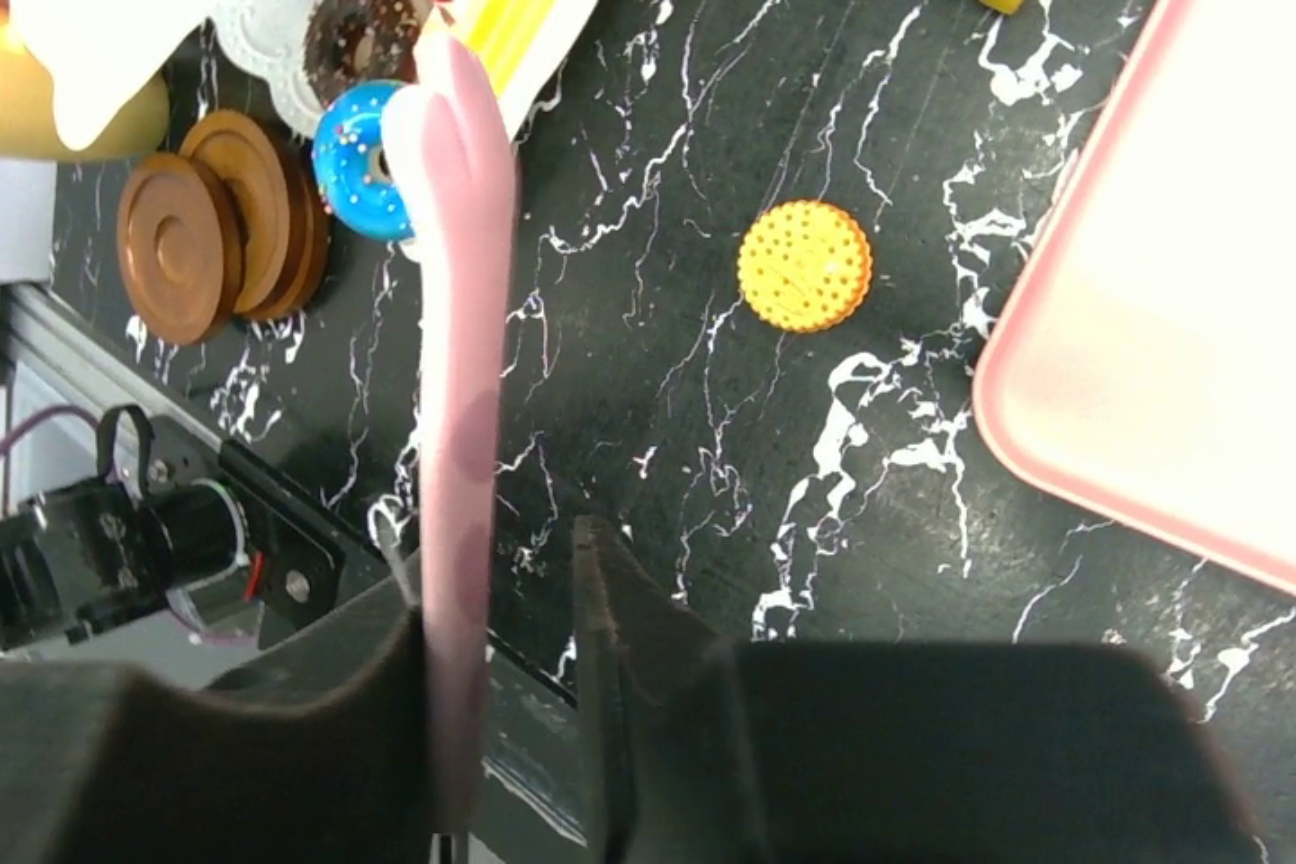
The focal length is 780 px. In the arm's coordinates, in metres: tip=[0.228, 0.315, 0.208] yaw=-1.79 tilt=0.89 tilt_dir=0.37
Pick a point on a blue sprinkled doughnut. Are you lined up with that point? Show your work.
Blue sprinkled doughnut: pixel (344, 161)
Going straight down, the gripper lands at: (811, 413)
Gap right in the picture: about -0.189 m
Gap up in the picture: about 0.105 m
Picture right, in the arm's axes = (cos(yaw), sin(yaw)) = (cos(-1.79), sin(-1.79)) = (-0.217, -0.976)
Picture up, in the arm's axes = (-sin(yaw), cos(yaw)) = (0.976, -0.217)
Move = gap right * picture right + gap up * picture up = -0.189 * (-0.217, -0.976) + 0.105 * (0.976, -0.217) = (0.143, 0.162) m
Target = tip + move = (0.228, 0.315) + (0.143, 0.162) = (0.371, 0.477) m
Distance to move = sqrt(0.143^2 + 0.162^2) = 0.216 m
Lined up (within 0.02 m)? 0.216 >= 0.02, so no
